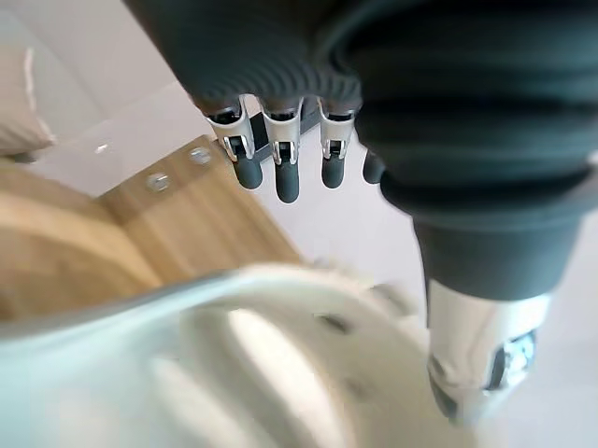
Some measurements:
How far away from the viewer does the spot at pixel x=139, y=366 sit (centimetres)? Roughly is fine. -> 7
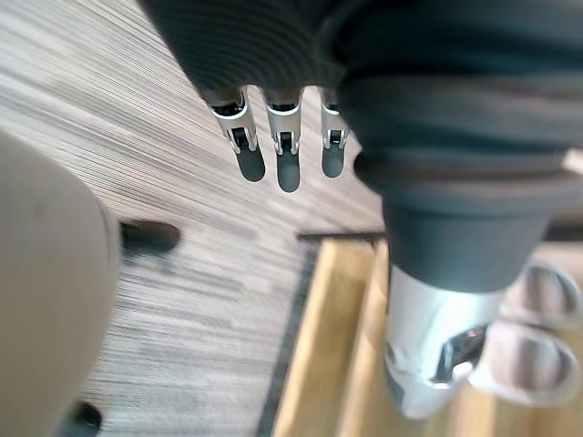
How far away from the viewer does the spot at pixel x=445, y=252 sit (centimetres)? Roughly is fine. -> 7
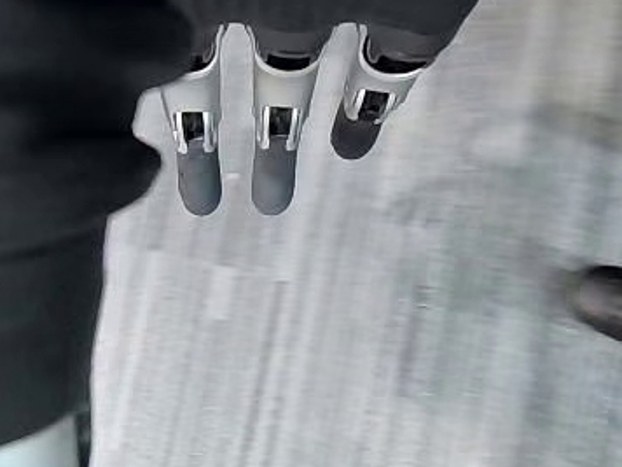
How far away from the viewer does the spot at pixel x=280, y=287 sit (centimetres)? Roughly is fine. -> 62
